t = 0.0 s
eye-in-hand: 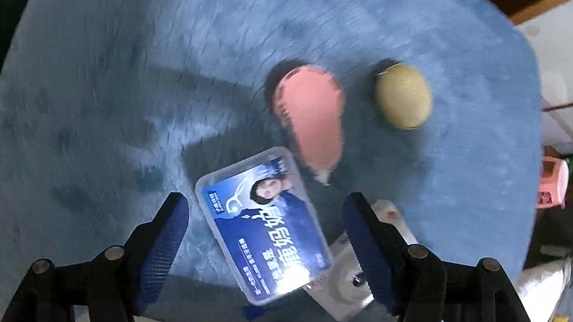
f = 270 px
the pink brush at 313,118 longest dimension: 68 mm
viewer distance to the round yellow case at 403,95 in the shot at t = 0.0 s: 193 mm
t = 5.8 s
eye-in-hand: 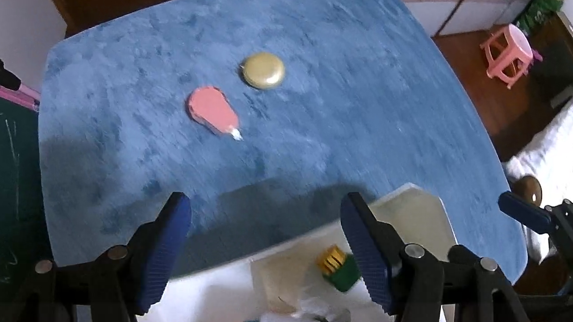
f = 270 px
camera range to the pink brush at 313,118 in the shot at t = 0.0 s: 179 mm
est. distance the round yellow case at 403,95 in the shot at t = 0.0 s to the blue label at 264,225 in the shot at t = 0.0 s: 142 mm
